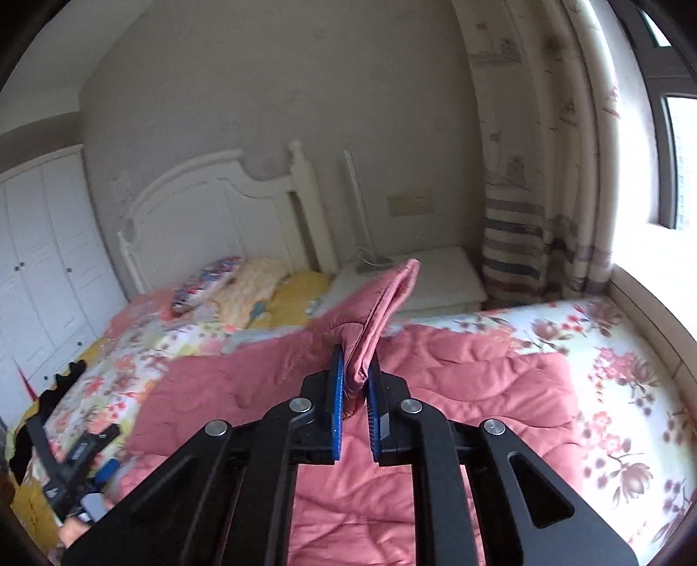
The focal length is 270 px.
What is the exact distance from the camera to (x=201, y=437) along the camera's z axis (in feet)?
0.195

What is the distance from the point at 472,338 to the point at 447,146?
846 mm

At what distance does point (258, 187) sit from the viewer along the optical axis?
3.510 ft

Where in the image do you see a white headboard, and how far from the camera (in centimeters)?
(209, 209), 116.3 centimeters

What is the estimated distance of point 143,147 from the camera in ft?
3.487

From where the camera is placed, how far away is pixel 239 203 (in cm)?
112.0

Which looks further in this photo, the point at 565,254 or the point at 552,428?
the point at 565,254

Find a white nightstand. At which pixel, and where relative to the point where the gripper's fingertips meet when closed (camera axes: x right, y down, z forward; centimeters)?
(431,278), offset (26.7, -6.7, 73.3)

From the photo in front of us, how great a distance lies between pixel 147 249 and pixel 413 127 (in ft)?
5.465

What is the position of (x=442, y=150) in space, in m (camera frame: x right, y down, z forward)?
(0.351, -0.525, 0.890)

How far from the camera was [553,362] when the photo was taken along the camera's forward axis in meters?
0.219

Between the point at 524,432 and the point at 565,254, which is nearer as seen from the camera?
the point at 524,432

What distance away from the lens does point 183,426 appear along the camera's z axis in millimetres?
282

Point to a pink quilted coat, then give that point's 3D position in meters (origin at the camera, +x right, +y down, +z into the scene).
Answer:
(457, 391), at (0.105, 0.101, 0.235)

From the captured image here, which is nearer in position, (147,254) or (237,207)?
(237,207)

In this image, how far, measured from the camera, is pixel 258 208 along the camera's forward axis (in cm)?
111.6

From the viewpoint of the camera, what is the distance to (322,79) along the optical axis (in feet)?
2.725

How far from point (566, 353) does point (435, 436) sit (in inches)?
13.44

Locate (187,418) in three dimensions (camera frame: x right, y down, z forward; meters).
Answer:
(-0.230, 0.185, 0.297)

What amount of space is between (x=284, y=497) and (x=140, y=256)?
196.5 cm
